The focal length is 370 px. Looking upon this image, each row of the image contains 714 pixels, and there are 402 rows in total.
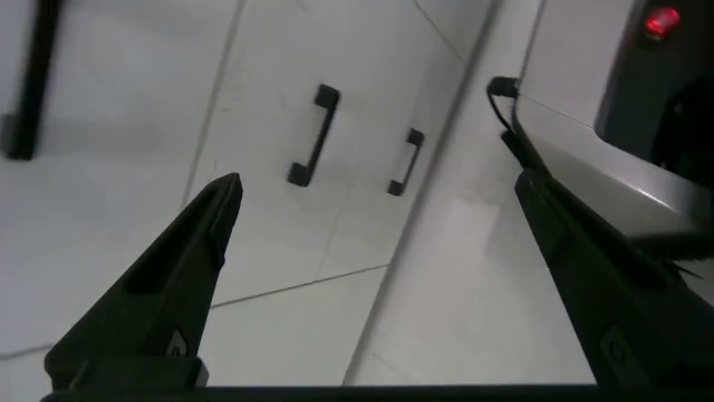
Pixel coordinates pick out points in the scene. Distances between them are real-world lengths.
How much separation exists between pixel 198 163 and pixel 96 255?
0.088 meters

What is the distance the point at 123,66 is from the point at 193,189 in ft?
0.303

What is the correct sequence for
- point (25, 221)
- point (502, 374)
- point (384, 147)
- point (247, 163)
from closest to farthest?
point (25, 221) → point (247, 163) → point (384, 147) → point (502, 374)

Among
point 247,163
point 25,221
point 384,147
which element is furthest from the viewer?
point 384,147

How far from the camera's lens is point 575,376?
58.7 centimetres

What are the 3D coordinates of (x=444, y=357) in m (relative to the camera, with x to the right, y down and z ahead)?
(0.164, 0.282, 0.690)

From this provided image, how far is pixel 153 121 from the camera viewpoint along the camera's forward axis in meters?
0.232

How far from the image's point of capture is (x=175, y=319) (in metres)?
0.079

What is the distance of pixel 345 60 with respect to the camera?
0.345m

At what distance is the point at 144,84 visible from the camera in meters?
0.221

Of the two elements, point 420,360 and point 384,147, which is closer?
point 384,147

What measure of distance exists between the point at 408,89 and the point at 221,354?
35.8 centimetres

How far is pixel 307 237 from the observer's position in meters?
0.393

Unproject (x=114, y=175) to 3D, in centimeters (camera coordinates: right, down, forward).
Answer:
(-15.1, -2.0, 22.6)

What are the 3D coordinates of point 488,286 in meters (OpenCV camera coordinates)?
(0.234, 0.141, 0.659)

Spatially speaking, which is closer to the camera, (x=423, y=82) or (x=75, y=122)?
(x=75, y=122)

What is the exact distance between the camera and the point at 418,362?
714 mm

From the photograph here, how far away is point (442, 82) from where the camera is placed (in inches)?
19.80

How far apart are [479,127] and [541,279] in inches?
11.38

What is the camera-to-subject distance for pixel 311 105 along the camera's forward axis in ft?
1.087

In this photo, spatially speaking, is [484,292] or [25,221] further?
[484,292]

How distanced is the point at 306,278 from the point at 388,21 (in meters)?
0.290

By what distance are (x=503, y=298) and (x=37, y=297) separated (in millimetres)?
629
